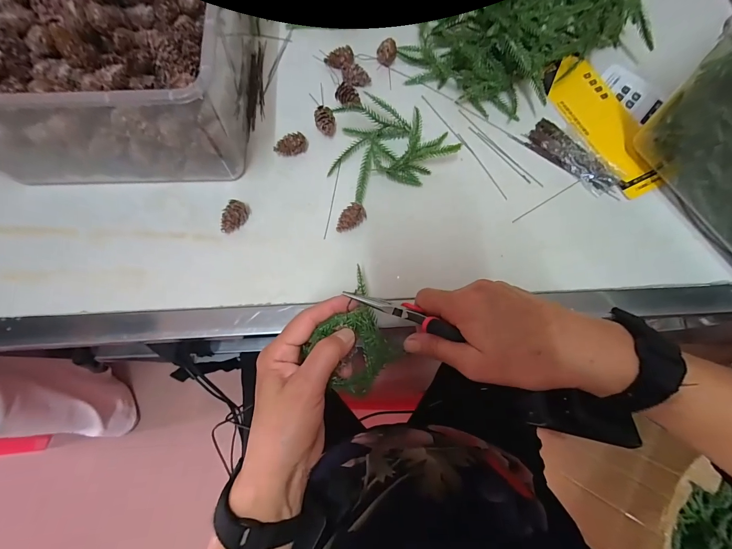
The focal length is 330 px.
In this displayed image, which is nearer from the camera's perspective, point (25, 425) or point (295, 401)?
point (295, 401)

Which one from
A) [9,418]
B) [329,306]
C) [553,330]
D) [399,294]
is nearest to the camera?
[553,330]

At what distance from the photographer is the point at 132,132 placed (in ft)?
0.931

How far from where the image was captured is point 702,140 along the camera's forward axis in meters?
0.317

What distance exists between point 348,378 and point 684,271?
15.42 inches

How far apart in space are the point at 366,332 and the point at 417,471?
14.4cm

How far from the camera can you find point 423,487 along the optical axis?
285 millimetres

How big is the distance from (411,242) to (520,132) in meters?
0.200

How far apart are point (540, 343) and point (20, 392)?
95.3cm

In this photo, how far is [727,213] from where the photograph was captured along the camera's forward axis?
337 millimetres

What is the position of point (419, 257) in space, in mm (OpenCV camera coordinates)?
(57, -18, 352)

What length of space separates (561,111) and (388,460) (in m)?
0.450

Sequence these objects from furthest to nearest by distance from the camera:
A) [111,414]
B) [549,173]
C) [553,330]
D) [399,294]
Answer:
[111,414], [549,173], [399,294], [553,330]

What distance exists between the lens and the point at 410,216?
367 mm

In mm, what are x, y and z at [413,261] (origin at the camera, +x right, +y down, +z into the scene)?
(50, -14, 352)

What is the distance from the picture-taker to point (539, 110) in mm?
408

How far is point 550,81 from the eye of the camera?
428mm

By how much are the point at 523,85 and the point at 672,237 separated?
0.249 m

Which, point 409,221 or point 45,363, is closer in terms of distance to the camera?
point 409,221

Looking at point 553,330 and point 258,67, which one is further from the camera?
point 258,67

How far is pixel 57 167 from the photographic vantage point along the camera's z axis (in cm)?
34.3

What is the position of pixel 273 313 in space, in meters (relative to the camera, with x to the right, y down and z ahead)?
(-0.095, 0.040, 0.341)

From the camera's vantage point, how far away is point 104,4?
33.7 cm
